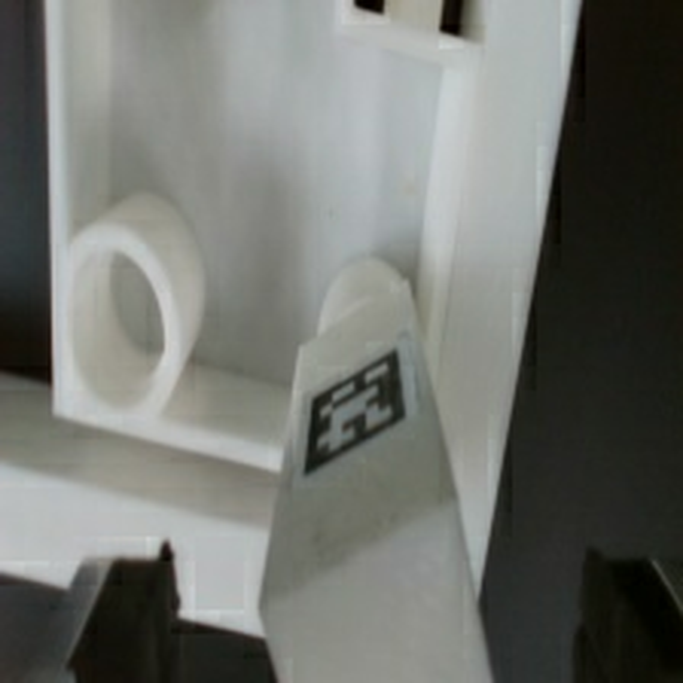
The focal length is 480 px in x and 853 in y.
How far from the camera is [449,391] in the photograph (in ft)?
0.426

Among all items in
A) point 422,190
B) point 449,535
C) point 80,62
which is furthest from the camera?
point 422,190

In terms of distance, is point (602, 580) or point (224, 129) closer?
point (602, 580)

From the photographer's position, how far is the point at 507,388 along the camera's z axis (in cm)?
12.9

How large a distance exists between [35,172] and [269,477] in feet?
0.289

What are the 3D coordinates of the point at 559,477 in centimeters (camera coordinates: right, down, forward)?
(7.3, 2.7, 16.7)

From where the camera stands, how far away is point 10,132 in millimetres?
143

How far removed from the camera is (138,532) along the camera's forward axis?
0.470ft

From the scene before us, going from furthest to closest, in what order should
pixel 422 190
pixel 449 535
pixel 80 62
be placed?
1. pixel 422 190
2. pixel 80 62
3. pixel 449 535

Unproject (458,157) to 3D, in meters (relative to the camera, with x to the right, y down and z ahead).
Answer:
(0.028, -0.025, 0.119)

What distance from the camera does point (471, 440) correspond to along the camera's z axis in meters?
0.132

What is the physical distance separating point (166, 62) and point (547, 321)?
12.5cm

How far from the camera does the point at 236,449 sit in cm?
13.8

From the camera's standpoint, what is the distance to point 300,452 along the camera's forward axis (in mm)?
95

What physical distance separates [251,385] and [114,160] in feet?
0.183

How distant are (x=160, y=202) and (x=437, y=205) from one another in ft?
0.270

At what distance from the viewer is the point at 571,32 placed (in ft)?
0.368

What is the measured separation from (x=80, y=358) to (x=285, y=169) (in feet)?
0.211

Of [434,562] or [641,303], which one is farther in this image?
[641,303]

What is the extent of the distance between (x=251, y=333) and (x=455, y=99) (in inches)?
2.95

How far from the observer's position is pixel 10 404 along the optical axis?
153mm

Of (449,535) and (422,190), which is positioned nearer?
(449,535)

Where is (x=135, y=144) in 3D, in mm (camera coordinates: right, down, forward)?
(-63, -32, 144)
